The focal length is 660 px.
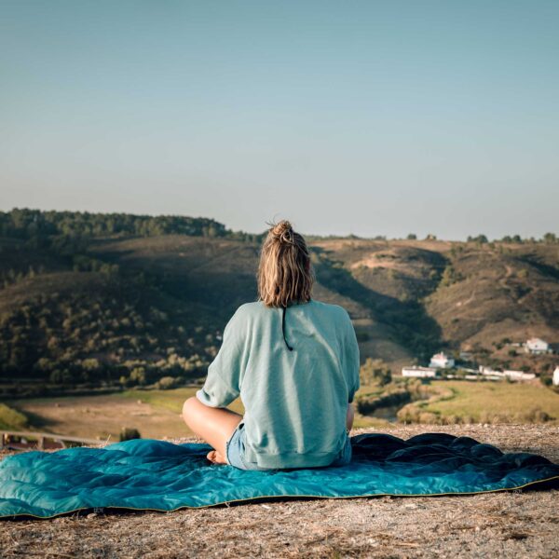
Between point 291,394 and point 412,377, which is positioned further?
point 412,377

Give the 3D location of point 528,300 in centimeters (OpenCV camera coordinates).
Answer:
(2011, 169, 5297)

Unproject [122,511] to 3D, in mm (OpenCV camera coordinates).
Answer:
(-891, 1319, 3725)

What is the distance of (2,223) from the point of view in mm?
57781

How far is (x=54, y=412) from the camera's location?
1383 inches

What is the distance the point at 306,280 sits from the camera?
385 cm

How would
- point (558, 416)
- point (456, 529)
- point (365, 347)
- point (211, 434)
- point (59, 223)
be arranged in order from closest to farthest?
point (456, 529), point (211, 434), point (558, 416), point (365, 347), point (59, 223)

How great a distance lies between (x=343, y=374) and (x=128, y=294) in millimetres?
54634

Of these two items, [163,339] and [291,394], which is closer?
[291,394]

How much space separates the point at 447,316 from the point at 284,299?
5356 centimetres

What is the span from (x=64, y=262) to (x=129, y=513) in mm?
56744

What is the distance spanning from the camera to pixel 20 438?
9617 millimetres

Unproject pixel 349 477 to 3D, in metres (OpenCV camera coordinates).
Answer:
(0.43, 1.22, 4.04)

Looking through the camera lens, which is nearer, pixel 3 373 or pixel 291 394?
pixel 291 394

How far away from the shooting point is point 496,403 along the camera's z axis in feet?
62.9

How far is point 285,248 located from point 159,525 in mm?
1657

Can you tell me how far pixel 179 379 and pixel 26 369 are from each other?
10705 mm

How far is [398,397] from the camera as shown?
3288cm

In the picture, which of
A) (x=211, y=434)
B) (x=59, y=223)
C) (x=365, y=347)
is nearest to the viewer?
(x=211, y=434)

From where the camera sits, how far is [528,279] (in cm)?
5653

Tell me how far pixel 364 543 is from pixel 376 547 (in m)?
0.07

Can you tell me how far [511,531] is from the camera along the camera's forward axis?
325 centimetres

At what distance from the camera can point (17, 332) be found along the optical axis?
1854 inches
